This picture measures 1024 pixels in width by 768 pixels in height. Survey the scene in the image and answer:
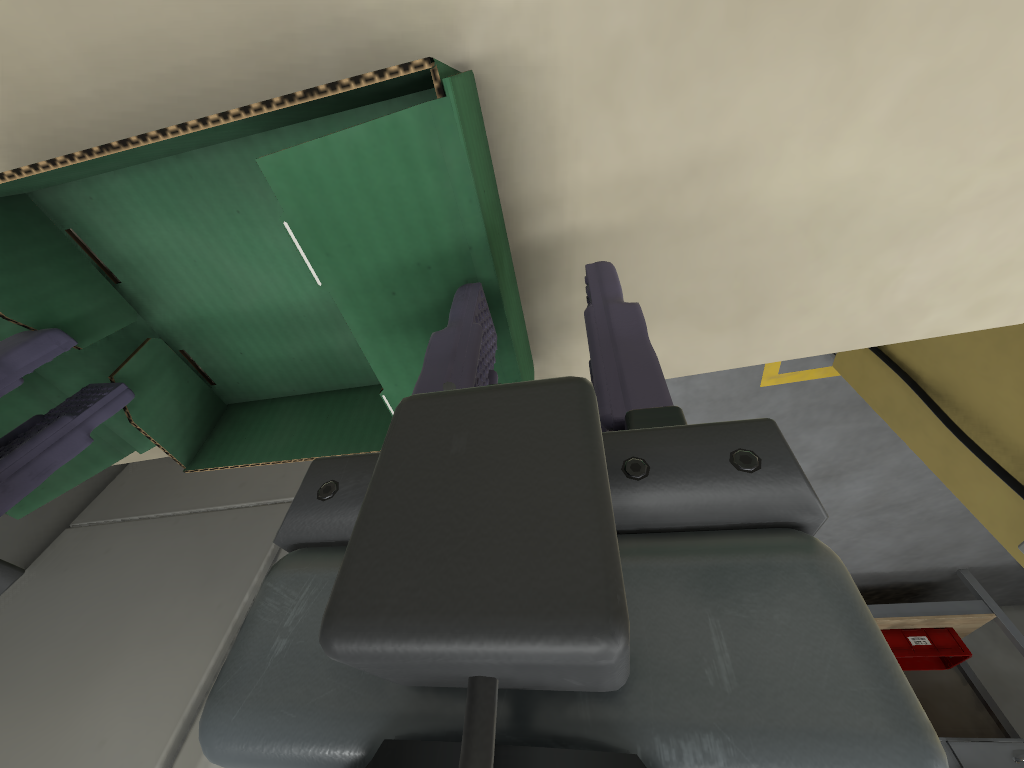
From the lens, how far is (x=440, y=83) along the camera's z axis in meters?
0.115

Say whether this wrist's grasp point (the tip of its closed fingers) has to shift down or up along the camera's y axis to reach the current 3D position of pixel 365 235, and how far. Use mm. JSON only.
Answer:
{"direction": "up", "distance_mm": 20}

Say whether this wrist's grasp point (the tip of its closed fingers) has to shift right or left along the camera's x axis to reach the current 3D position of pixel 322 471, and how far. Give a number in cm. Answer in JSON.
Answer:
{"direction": "left", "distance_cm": 5.1}

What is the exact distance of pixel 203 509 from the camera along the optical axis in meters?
0.766

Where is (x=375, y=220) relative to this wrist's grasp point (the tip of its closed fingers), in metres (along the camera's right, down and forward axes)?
(-0.058, -0.024, -0.022)

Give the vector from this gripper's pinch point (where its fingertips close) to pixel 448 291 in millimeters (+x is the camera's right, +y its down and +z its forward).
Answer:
(-36, -4, -3)

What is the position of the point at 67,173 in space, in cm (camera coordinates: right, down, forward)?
(-17.7, -8.4, 15.2)

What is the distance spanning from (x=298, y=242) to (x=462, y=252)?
0.187 feet

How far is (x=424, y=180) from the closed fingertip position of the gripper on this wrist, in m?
0.059

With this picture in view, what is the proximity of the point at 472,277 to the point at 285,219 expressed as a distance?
6.6cm

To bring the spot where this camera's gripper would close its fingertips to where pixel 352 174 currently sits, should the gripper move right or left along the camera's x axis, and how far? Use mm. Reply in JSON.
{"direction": "left", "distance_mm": 62}

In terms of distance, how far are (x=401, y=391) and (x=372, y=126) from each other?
0.344ft

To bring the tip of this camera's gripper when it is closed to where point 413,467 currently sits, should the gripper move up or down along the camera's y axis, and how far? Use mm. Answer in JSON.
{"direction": "down", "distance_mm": 44}

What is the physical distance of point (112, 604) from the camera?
64.5 centimetres

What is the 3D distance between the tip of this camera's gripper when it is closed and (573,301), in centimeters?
7.6

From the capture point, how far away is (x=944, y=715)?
223.8 centimetres

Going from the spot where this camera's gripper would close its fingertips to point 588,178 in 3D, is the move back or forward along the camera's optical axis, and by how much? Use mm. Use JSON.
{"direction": "forward", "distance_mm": 27}

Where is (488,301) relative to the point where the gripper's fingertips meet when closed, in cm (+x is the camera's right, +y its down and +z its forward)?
(-2.0, -0.1, 0.2)

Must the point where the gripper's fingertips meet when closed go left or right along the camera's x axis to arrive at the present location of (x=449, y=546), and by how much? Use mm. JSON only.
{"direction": "left", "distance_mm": 17}

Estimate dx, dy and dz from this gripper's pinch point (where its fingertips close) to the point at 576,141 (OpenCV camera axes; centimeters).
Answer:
(1.9, -7.7, 1.7)
